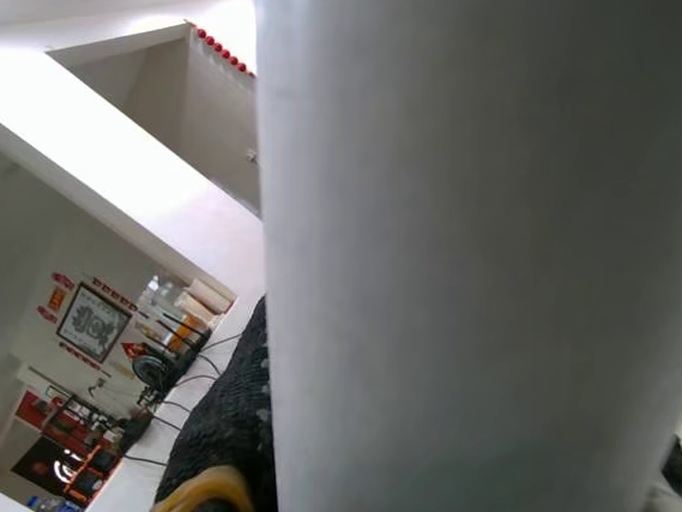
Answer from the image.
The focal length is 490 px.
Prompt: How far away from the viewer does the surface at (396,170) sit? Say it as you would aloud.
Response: Forty-three millimetres

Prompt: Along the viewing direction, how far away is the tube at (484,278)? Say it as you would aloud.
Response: Forty-five millimetres

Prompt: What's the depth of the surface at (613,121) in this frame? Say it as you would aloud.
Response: Forty-one millimetres

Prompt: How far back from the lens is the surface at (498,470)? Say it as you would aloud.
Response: Fifty-five millimetres

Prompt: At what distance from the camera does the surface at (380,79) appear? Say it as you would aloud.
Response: Forty-two millimetres

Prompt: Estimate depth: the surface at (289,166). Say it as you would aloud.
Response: Forty-nine millimetres

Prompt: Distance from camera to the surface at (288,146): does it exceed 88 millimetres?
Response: No

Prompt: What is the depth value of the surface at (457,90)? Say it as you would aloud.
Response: Forty millimetres

